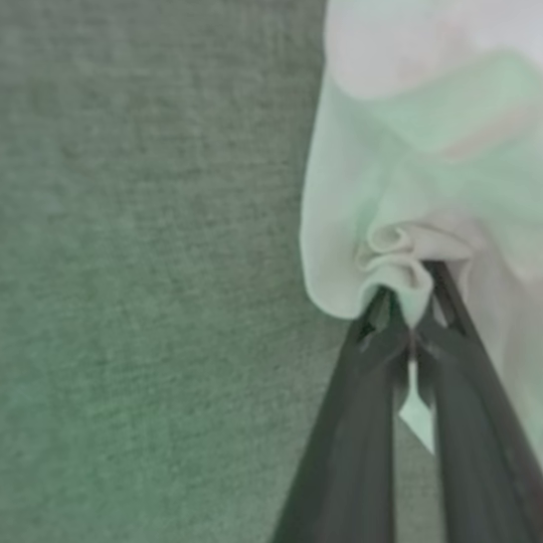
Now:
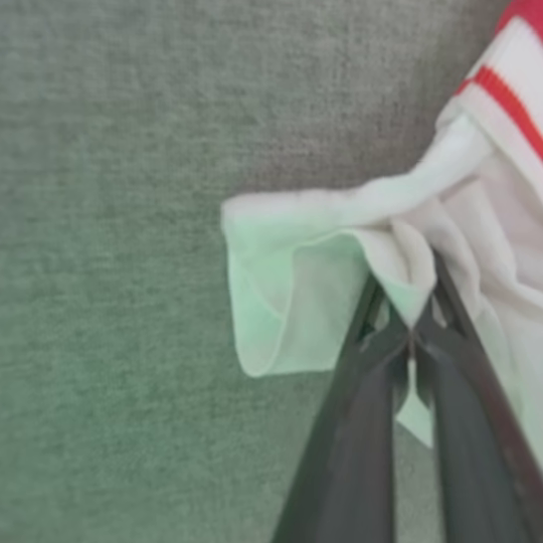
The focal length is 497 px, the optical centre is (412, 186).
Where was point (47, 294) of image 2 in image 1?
[277, 450]
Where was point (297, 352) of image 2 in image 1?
hidden
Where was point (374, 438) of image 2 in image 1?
on the gripper
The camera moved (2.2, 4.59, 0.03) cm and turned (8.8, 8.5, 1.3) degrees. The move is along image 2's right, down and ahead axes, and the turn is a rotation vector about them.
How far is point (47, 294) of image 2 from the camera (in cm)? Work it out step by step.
In image 1: (277, 450)
Lens distortion: too large to triangulate
Estimated depth ≈ 7.8 cm
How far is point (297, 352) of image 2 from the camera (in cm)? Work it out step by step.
In image 1: hidden, so can't triangulate
Estimated depth ≈ 9.1 cm
